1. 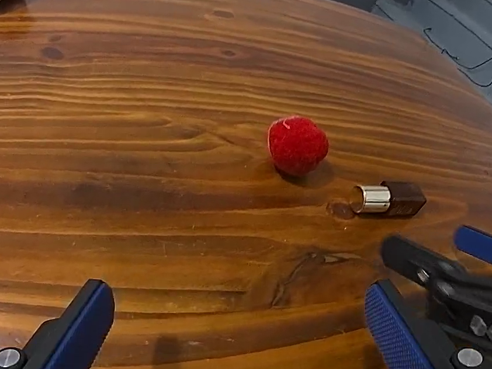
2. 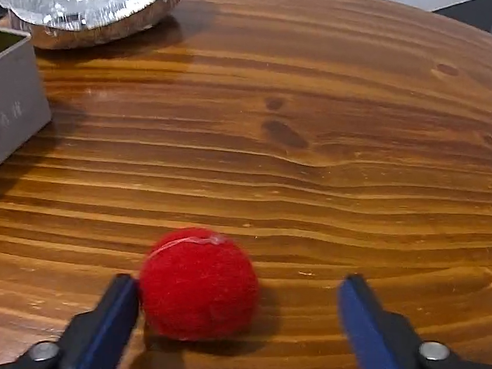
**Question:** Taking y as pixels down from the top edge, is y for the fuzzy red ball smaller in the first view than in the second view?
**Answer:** yes

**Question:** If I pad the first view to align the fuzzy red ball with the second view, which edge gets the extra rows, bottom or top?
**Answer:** top

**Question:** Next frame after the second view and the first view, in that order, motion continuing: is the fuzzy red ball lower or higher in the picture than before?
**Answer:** higher

